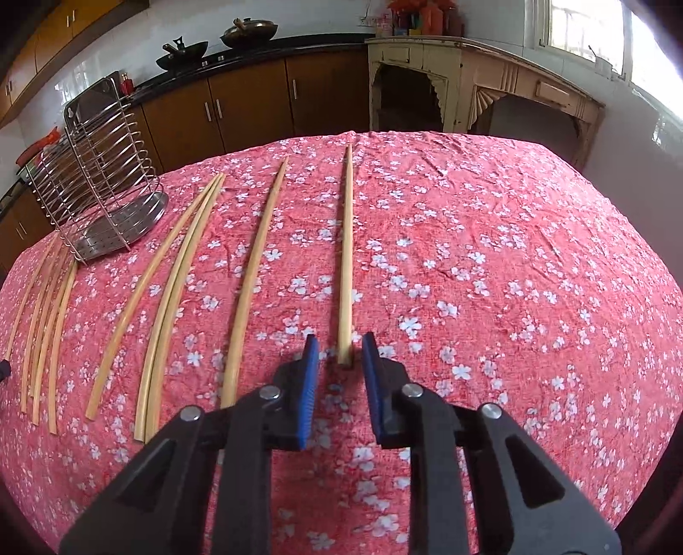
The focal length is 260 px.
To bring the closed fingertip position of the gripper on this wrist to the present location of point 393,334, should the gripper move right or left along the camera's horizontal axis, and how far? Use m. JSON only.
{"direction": "right", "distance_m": 0.026}

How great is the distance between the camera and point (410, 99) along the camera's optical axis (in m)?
1.095

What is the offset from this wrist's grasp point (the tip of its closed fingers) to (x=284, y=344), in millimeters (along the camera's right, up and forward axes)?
(-30, 2, 2)

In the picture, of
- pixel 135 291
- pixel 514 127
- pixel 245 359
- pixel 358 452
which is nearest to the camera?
pixel 358 452

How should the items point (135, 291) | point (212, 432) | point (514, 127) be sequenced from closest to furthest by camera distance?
point (212, 432) → point (135, 291) → point (514, 127)

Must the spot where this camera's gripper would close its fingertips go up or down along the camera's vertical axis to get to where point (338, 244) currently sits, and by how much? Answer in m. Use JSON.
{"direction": "up", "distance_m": 0.060}

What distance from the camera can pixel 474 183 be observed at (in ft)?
0.778

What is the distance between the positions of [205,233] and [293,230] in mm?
77

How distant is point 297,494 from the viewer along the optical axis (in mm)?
83

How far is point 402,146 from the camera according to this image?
0.960 ft

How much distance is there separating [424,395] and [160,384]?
0.135m

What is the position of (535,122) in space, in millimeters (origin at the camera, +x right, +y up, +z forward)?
(1013, 808, 894)

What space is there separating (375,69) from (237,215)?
1.139m

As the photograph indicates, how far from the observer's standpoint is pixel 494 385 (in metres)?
0.109

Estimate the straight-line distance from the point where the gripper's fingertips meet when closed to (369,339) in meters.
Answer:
0.022

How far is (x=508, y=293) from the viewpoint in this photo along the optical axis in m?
0.145

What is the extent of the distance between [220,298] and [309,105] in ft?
4.230

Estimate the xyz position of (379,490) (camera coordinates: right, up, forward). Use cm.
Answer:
(1.6, -9.0, 8.4)

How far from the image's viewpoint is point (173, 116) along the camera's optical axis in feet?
2.989

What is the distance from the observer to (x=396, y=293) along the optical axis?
5.89 inches

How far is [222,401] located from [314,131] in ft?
4.548

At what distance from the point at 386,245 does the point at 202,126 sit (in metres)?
1.323

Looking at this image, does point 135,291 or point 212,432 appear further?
point 135,291

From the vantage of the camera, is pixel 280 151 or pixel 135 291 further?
pixel 280 151

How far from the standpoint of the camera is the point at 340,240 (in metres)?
0.180

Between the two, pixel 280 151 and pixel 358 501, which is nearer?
pixel 358 501

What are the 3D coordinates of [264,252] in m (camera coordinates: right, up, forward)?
(-0.053, 0.018, 0.176)
